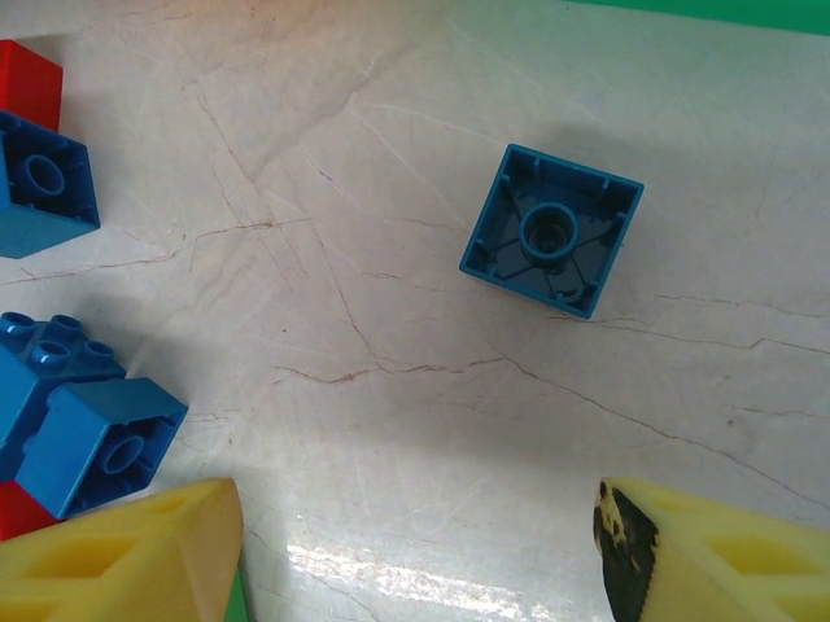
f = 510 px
Would you agree or disagree with calling it a mistake to say the blue brick near <96, 452> is left of the gripper from the camera's view? Disagree.
Taking min over x of the image's centre point and the blue lego near <554, 219>, which would be picked, the object or the centre? The centre.
With the origin at the blue lego near <554, 219> and x increasing to the left in the image, is the blue brick near <96, 452>'s x coordinate negative or positive? Positive.
In pixel coordinates where y counts downward from the top row, which of the blue lego near <554, 219> or the blue brick near <96, 452> has the larger y value? The blue brick.
